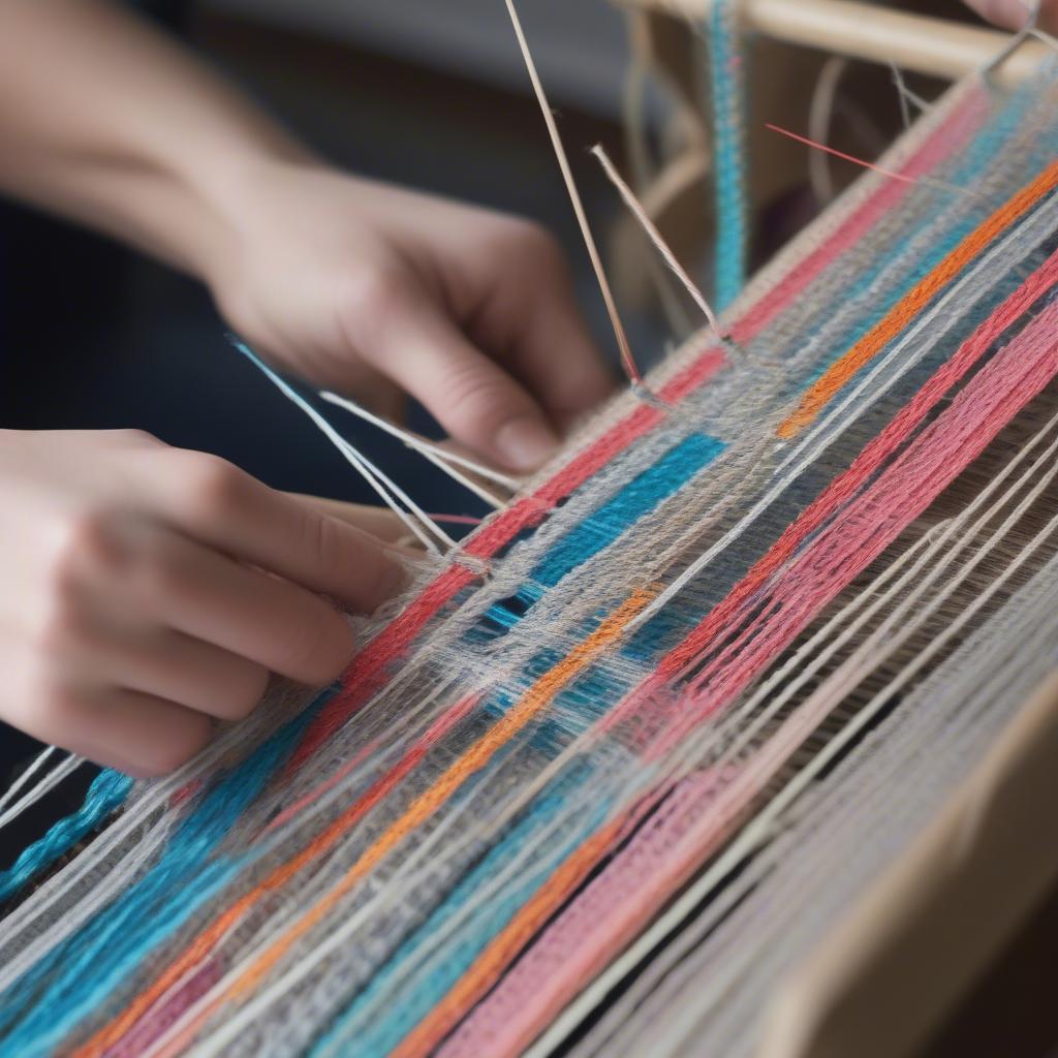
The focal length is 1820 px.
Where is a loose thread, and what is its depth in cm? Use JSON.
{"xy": [354, 457], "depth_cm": 38.4}
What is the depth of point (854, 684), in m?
0.323
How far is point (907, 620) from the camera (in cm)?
33.5
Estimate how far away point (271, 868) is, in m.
0.325
